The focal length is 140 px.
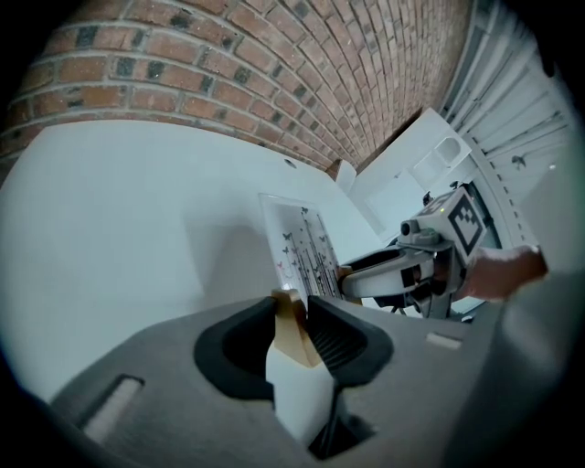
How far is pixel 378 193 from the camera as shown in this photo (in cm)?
115.8

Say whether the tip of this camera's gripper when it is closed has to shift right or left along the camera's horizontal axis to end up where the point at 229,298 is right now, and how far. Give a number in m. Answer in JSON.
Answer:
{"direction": "left", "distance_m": 0.075}

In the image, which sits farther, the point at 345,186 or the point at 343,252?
the point at 345,186

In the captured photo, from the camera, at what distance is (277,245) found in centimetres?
11.1

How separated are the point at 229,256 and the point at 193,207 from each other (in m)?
0.085

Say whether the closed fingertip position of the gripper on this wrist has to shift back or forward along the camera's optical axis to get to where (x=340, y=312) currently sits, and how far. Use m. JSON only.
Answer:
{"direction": "back", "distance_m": 0.033}

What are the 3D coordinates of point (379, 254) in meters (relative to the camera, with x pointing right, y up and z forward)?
(0.127, -0.033, 0.181)

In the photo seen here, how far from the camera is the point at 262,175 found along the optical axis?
32.6 cm

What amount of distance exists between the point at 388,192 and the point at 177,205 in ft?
4.786

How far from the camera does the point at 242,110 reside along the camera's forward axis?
11.84 inches

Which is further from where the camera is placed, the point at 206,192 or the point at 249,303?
the point at 206,192

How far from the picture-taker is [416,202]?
101.5cm

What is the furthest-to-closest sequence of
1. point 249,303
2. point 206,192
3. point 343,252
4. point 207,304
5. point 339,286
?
1. point 343,252
2. point 206,192
3. point 339,286
4. point 207,304
5. point 249,303

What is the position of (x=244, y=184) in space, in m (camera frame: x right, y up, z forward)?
(-0.096, 0.096, 0.260)

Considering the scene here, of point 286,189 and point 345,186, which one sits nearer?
point 286,189

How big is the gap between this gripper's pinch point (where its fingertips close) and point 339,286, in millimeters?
53

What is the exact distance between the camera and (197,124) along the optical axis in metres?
0.262

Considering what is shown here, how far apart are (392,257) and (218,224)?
0.804 ft

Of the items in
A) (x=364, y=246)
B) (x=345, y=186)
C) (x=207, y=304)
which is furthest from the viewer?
(x=345, y=186)

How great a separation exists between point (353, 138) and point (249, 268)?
0.965 m

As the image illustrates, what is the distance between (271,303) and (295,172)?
1.581ft

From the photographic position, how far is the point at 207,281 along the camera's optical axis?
0.126 meters

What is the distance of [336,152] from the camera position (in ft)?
2.589

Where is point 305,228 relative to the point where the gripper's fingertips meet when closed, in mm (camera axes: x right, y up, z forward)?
(5, 57, 22)

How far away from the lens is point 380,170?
1085 mm

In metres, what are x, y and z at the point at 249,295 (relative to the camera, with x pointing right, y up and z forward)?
(-0.049, -0.074, 0.148)

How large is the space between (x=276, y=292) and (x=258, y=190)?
0.730 feet
